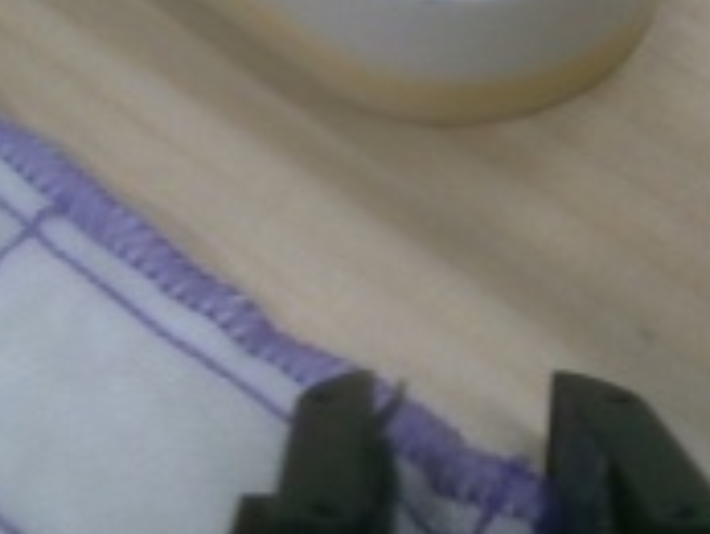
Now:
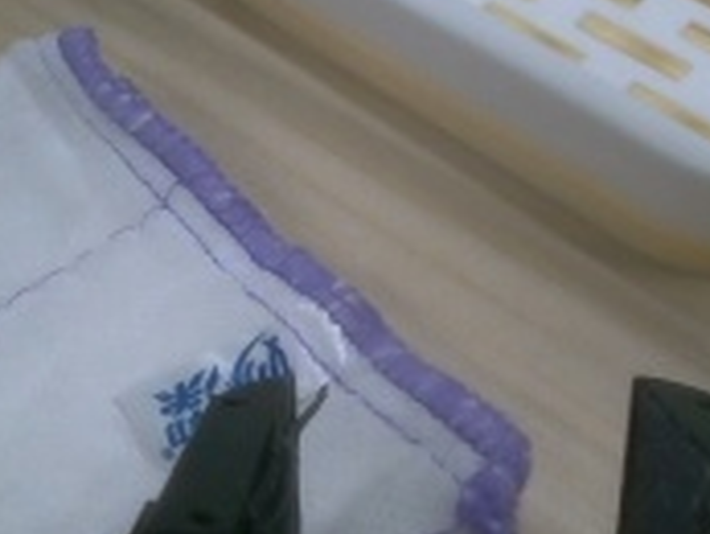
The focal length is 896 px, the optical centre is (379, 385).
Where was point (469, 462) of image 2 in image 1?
moved
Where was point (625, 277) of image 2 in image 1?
[318, 120]
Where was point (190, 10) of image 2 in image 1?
out of view
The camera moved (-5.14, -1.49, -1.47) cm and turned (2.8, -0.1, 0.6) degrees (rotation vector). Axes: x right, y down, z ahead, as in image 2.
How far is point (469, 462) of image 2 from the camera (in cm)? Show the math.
In image 1: it moved, so can't triangulate
Estimated depth: about 11.3 cm
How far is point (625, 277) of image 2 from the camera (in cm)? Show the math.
In image 1: (318, 120)
Lens distortion: small
Without the rotation = (318, 120) rotated by (-2.8, 0.1, -0.6) degrees = (318, 168)
Parallax in x = 318 - 625 = -307 px
Pixels from centre = 318 - 379 = -61 px
Depth = (focal length * move right - pixels from centre * move ahead) / parallax = (896 * (-5.14) - (-61) * (-1.47)) / (-307) = (-4605.44 - 89.67) / (-307) = -4695.11 / (-307) = 15.3 cm
